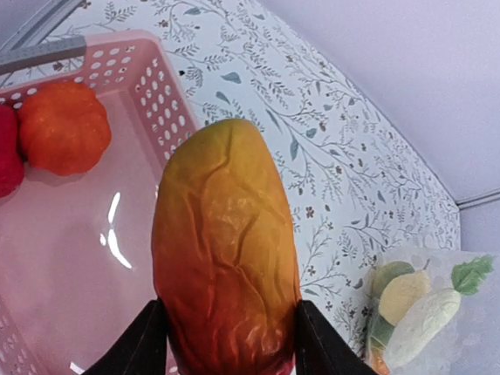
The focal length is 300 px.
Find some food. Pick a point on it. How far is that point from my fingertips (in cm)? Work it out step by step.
Where the fingertips would meet: pixel (230, 314), depth ≈ 9.4 cm
Food: pixel (227, 284), depth ≈ 8.2 cm
Forward = object depth - fingertip depth = 8.2 - 9.4 = -1.2 cm
Right of the fingertips ≈ -0.1 cm
Down from the fingertips ≈ -1.7 cm
Total distance = sqrt(forward^2 + right^2 + down^2) = sqrt((-1.2)^2 + (-0.1)^2 + (-1.7)^2) = 2.1 cm
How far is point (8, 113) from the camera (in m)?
0.178
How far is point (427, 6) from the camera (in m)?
0.397
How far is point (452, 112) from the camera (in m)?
0.558
